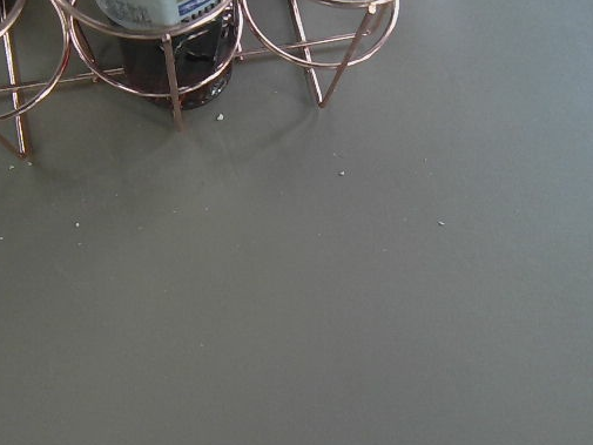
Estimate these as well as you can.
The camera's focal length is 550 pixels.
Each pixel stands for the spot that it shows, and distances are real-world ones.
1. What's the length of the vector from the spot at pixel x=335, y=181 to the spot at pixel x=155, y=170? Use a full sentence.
Going straight from the spot at pixel x=335, y=181 to the spot at pixel x=155, y=170 covers 10.7 cm.
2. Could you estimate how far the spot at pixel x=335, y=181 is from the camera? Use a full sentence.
Measured from the camera, the spot at pixel x=335, y=181 is 33.3 cm away.
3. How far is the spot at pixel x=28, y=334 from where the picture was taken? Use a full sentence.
The spot at pixel x=28, y=334 appears at a camera distance of 29.0 cm.
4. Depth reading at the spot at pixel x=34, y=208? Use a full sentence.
The range from the camera to the spot at pixel x=34, y=208 is 30.2 cm.
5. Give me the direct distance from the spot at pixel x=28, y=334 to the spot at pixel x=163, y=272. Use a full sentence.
The spot at pixel x=28, y=334 and the spot at pixel x=163, y=272 are 7.7 cm apart.
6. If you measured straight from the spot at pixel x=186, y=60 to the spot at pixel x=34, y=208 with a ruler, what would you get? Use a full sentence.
The estimated distance from the spot at pixel x=34, y=208 to the spot at pixel x=186, y=60 is 12.3 cm.
